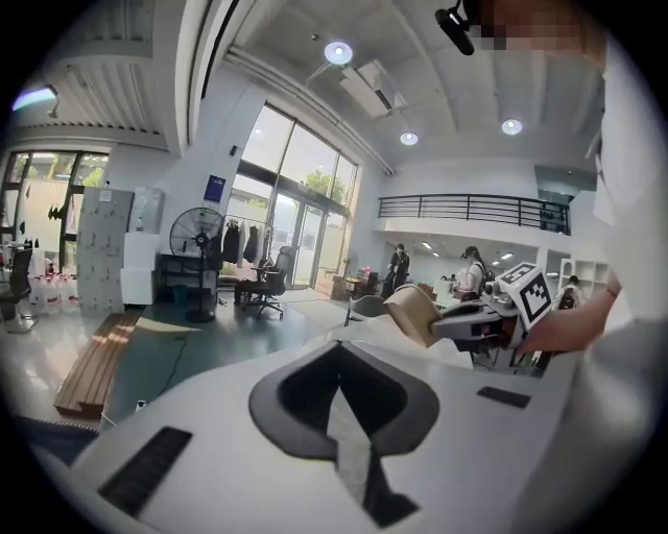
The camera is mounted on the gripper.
Q1. Compute the depth of the container near (412, 313) in camera coordinates. Give it in feet. Format: JSON
A1. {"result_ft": 0.8}

Q2. Which is the more distant of pixel (194, 217) and pixel (231, 169)? Format: JSON
A2. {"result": "pixel (231, 169)"}

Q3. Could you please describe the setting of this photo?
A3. It is a bright, high-ceilinged indoor workspace with large windows and a railed upper level.

Q4. Tell me how far into the scene pixel (251, 317) sits, measured from the camera. Give it in feet. Format: JSON
A4. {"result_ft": 7.0}

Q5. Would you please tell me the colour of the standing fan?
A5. The standing fan is black.

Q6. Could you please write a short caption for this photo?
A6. A fisheye view of a busy indoor space, with a person's arm beside a device bearing a square black-and-white marker.

Q7. Measure the straight-line distance from the container near (412, 313) to pixel (259, 141). Give it in feet. Format: JSON
A7. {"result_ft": 13.7}

